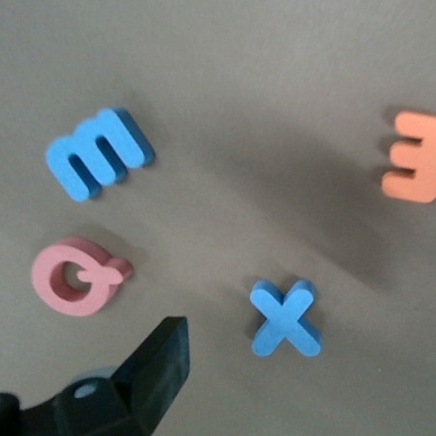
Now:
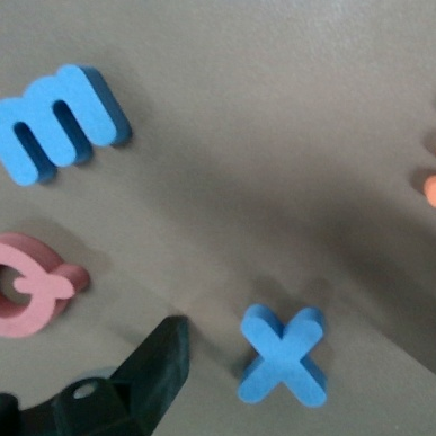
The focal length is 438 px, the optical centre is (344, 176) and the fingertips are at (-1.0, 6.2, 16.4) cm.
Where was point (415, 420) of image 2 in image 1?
[394, 363]
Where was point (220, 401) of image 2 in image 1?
[239, 357]
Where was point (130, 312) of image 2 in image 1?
[165, 292]
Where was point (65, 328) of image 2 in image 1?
[118, 307]
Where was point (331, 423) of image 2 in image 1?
[328, 368]
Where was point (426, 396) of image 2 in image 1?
[402, 343]
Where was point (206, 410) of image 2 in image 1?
[230, 365]
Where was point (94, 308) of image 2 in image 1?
[137, 290]
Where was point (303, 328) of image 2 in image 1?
[298, 296]
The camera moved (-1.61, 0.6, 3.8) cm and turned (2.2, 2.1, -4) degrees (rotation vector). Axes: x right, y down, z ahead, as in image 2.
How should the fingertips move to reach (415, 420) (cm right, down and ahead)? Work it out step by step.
In image 1: (394, 363)
Lens distortion: small
With the camera's turn undone = (394, 363) rotated by (-2.2, -2.1, 4) degrees = (365, 385)
Parallax in x = 365 - 415 = -50 px
Pixels from centre = 365 - 344 = 21 px
Depth = (focal length · move right - pixels from centre · move ahead) / parallax = (438 · (-1.61) - 21 · 3.8) / (-50) = (-705.18 - 79.8) / (-50) = -784.98 / (-50) = 15.7 cm
Right of the camera ≈ 2.5 cm
Down from the camera ≈ 8.9 cm
Offset = (right, down, depth) - fingertips = (2.5, 8.9, 15.7) - (-1.0, 6.2, 16.4) = (3.5, 2.7, -0.7) cm
Between the fingers? no
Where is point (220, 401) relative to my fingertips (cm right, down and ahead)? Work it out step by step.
In image 1: (239, 357)
Lens distortion: small
With the camera's turn undone = (239, 357) rotated by (-2.2, -2.1, 4) degrees = (207, 370)
Parallax in y = 370 - 401 = -31 px
Pixels from centre = 370 - 176 = 194 px
Depth = (focal length · move down - pixels from centre · move ahead) / parallax = (438 · 0.6 - 194 · 3.8) / (-31) = (262.8 - 737.2) / (-31) = -474.4 / (-31) = 15.3 cm
Right of the camera ≈ -4.4 cm
Down from the camera ≈ 8.0 cm
Offset = (right, down, depth) - fingertips = (-4.4, 8.0, 15.3) - (-1.0, 6.2, 16.4) = (-3.4, 1.8, -1.1) cm
Between the fingers? maybe
